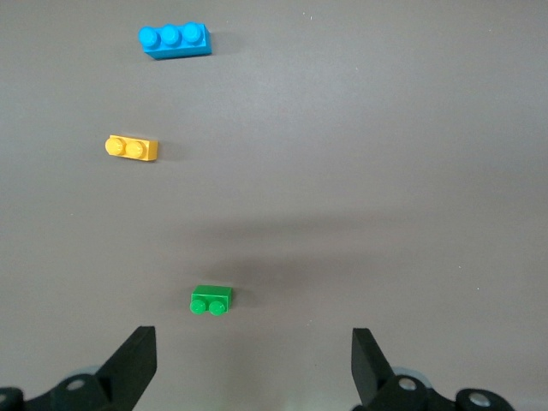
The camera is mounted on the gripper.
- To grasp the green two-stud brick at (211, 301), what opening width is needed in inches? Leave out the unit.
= 2.6
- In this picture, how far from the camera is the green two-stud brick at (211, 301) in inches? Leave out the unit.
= 21.8
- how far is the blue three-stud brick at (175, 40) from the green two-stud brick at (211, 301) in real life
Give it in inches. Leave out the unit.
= 16.0
